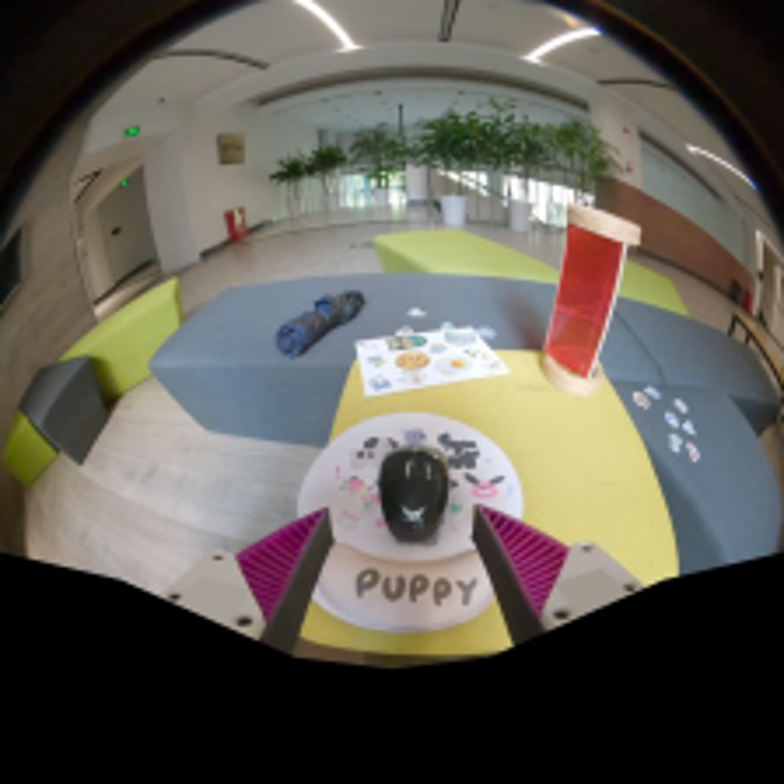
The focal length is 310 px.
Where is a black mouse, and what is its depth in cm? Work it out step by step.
Location: (411, 481)
Opposite edges: (379, 493), (446, 493)
Span in the image = 446 − 379 = 67 px
Actual span ≈ 5.6 cm
Depth = focal length × actual span / span in the image = 310 × 5.6 / 67 = 25.9 cm
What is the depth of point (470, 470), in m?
0.302
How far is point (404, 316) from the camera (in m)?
0.667
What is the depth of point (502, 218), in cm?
381.4
